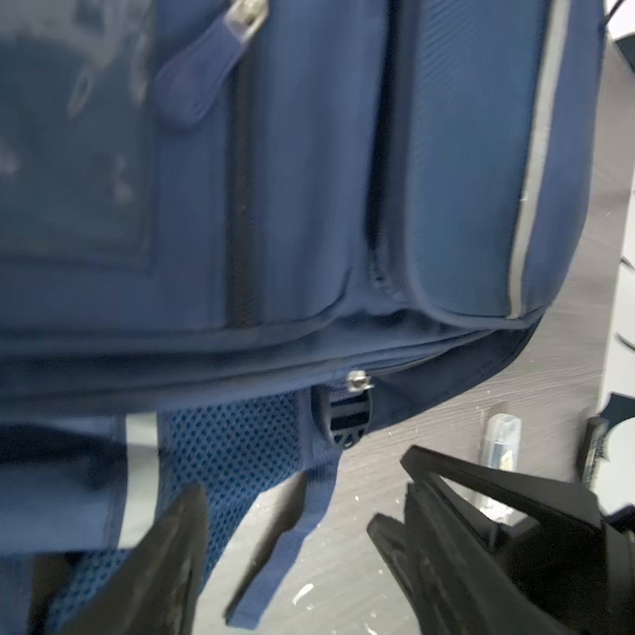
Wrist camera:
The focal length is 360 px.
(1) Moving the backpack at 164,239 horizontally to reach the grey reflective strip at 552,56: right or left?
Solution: Right
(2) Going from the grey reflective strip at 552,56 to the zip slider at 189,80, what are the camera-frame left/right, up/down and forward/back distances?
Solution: 157 mm to the left, then 65 mm down, then 89 mm back
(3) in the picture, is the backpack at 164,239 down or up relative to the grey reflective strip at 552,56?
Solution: Down
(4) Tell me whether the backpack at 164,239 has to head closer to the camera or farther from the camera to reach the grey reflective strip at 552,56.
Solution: Farther
